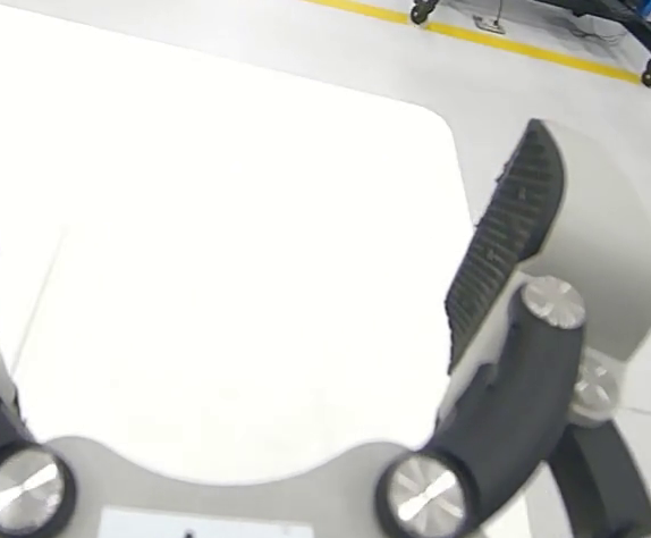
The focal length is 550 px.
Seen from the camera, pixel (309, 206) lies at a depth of 40.8 centimetres.
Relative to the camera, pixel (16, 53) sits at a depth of 38.8 centimetres.
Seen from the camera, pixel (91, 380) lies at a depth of 29.2 centimetres.
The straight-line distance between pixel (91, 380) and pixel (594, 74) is 256.4 centimetres.
